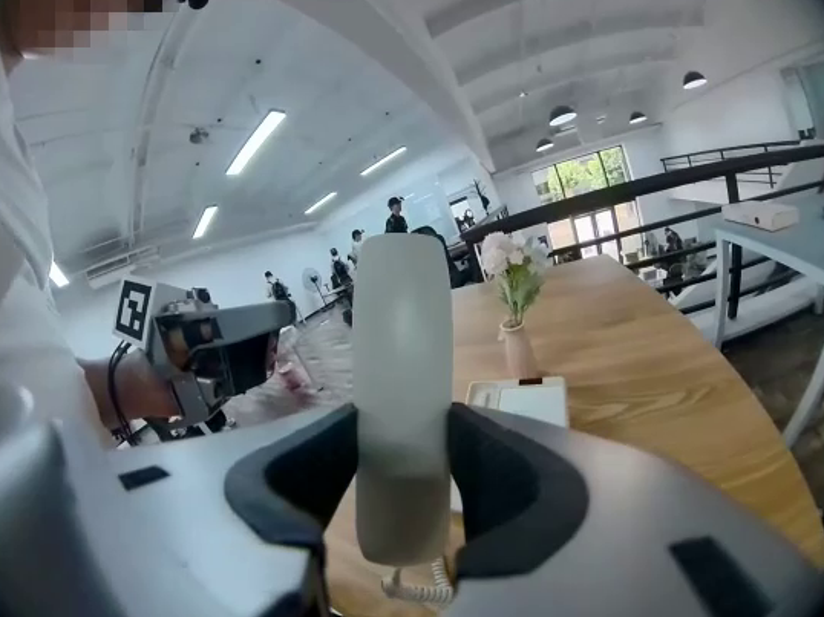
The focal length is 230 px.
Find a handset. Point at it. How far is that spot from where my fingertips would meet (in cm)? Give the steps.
Where the fingertips would meet: at (390, 403), depth ≈ 10.7 cm
Handset: at (403, 365), depth ≈ 9.7 cm
Forward = object depth − fingertip depth = 9.7 − 10.7 = -1.0 cm
Right of the fingertips ≈ 0.6 cm
Down from the fingertips ≈ -2.3 cm
Distance = √(forward² + right² + down²) = √((-1.0)² + 0.6² + (-2.3)²) = 2.6 cm
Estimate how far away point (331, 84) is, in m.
2.568
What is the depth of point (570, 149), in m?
4.722
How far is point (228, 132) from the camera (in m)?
2.400
